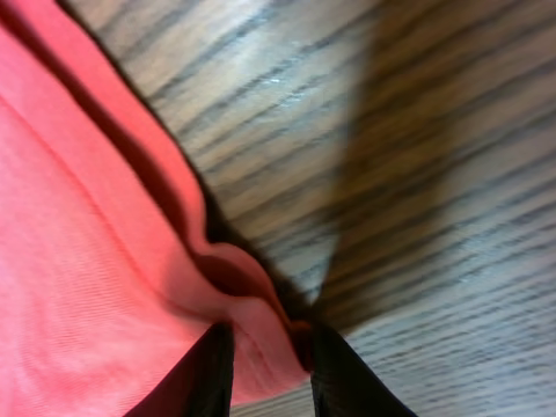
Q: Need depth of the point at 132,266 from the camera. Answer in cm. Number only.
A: 9.6
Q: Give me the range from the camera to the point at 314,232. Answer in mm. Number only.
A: 86
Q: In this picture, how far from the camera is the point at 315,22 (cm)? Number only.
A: 6.7
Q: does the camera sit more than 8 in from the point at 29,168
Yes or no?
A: No.
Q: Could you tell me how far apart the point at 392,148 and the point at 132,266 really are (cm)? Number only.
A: 6.9
